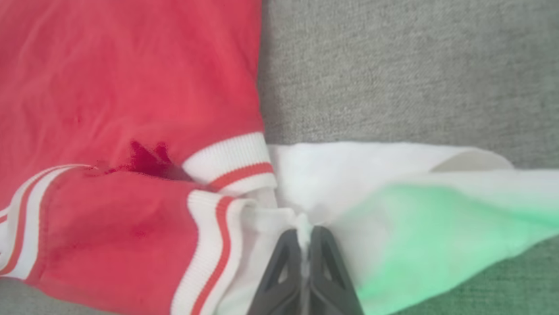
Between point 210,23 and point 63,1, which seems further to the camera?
point 63,1

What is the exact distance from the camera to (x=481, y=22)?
0.11m

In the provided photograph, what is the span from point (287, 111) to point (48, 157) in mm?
134

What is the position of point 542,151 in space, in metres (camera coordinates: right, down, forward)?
(0.076, -0.002, 0.091)

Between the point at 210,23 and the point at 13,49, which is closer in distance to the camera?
the point at 210,23

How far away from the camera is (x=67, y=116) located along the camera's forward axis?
0.18 metres

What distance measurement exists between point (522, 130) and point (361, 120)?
0.163 ft

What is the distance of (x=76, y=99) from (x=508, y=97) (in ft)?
0.63

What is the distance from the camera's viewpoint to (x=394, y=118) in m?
0.11

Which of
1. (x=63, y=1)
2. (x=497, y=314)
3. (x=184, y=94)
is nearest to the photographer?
(x=497, y=314)

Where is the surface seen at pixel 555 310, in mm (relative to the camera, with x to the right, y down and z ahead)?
(77, 43, 84)

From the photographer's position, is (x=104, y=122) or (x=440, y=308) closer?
(x=440, y=308)

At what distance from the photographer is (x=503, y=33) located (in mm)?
103

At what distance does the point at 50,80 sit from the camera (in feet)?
0.63

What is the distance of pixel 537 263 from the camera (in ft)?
0.28

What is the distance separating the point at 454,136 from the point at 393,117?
0.02m

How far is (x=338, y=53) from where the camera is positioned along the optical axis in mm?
130

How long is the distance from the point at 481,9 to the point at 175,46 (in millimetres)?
113

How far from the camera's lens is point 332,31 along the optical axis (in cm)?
13.2

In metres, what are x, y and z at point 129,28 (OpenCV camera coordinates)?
(-0.070, -0.060, 0.162)

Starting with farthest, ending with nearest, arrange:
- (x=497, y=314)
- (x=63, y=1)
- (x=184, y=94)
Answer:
(x=63, y=1)
(x=184, y=94)
(x=497, y=314)

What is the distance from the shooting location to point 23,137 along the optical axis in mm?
196

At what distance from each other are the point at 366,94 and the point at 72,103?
0.493 ft
